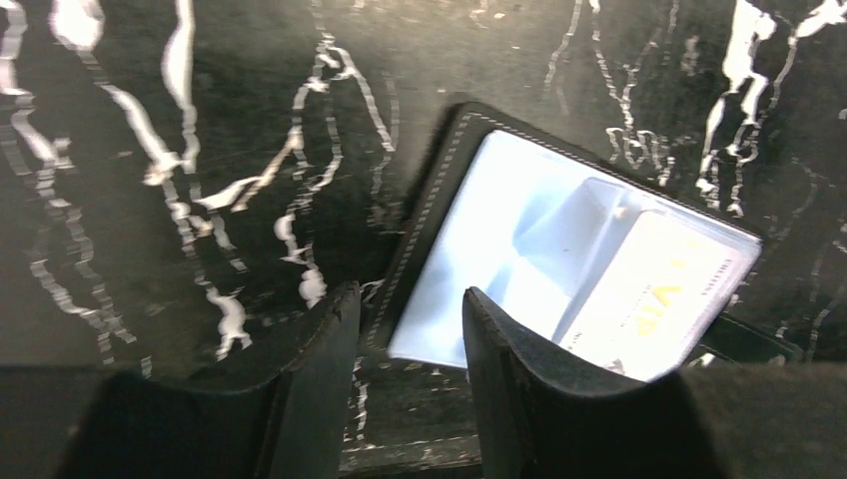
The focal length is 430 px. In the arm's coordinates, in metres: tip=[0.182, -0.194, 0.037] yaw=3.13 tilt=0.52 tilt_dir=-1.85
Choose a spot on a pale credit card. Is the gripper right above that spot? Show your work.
Pale credit card: pixel (668, 281)
Where the gripper would land: (401, 270)
Offset right in the image ≈ 0.111 m
Offset up in the image ≈ -0.009 m
Image right, in the arm's axes = (cos(yaw), sin(yaw)) = (cos(3.13), sin(3.13)) = (-1.000, 0.012)
Image up, in the arm's axes = (-sin(yaw), cos(yaw)) = (-0.012, -1.000)
Move = offset right · image right + offset up · image up = 0.111 · (-1.000, 0.012) + (-0.009) · (-0.012, -1.000) = (-0.111, 0.010) m
New position = tip + move = (0.182, -0.194) + (-0.111, 0.010) = (0.071, -0.184) m
Distance to move = √((-0.111)² + 0.010²) = 0.111 m
Lined up (within 0.02 m)? 0.111 ≥ 0.02, so no
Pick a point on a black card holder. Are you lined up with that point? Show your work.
Black card holder: pixel (733, 341)
Where the gripper would land: (401, 270)
Offset right in the image ≈ 0.159 m
Offset up in the image ≈ -0.046 m
Image right, in the arm's axes = (cos(yaw), sin(yaw)) = (cos(3.13), sin(3.13)) = (-1.000, 0.012)
Image up, in the arm's axes = (-sin(yaw), cos(yaw)) = (-0.012, -1.000)
Move = offset right · image right + offset up · image up = 0.159 · (-1.000, 0.012) + (-0.046) · (-0.012, -1.000) = (-0.158, 0.048) m
New position = tip + move = (0.182, -0.194) + (-0.158, 0.048) = (0.024, -0.146) m
Distance to move = √((-0.158)² + 0.048²) = 0.165 m
Lined up (within 0.02 m)? 0.165 ≥ 0.02, so no
